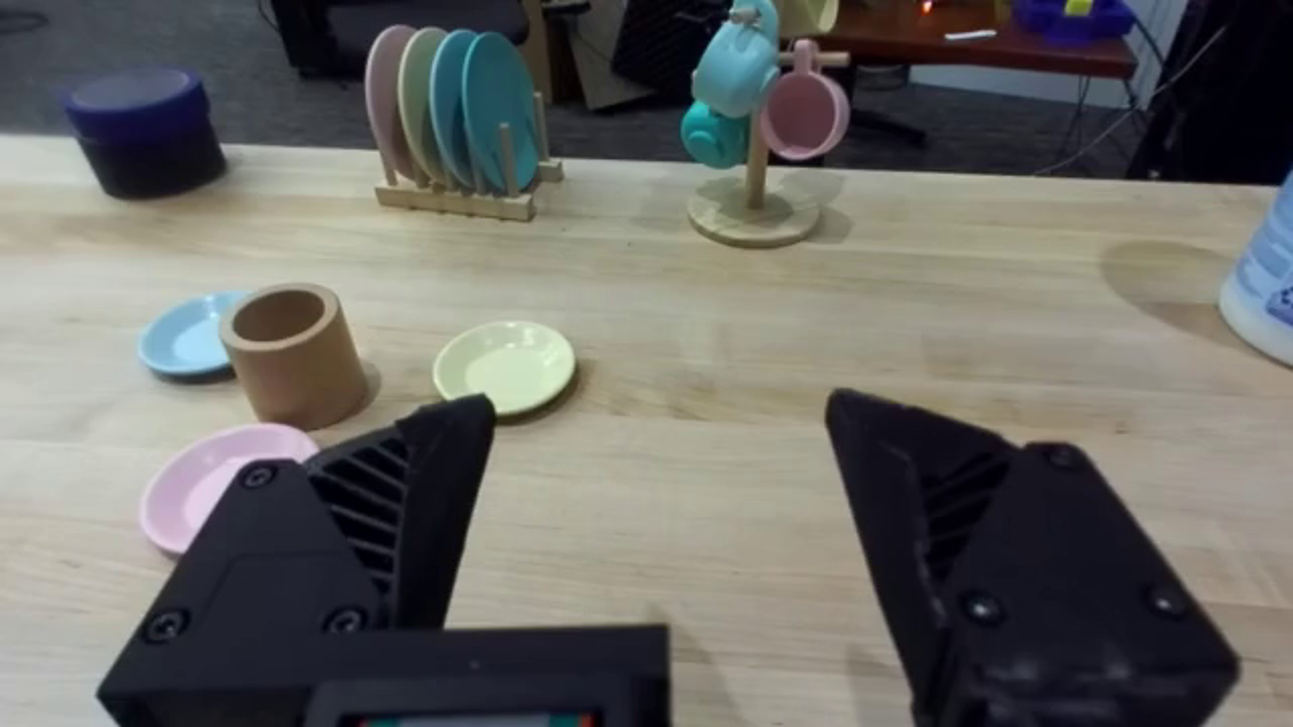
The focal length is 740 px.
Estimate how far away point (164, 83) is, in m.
0.587
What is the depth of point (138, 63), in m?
3.358
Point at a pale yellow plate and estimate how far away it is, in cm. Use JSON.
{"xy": [506, 362], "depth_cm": 43.0}
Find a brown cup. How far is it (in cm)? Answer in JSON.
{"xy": [289, 312], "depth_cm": 39.9}
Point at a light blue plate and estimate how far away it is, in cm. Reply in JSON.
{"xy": [182, 350], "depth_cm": 44.1}
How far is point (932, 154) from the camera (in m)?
2.570
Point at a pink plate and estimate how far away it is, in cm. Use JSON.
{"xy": [186, 487], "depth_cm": 35.7}
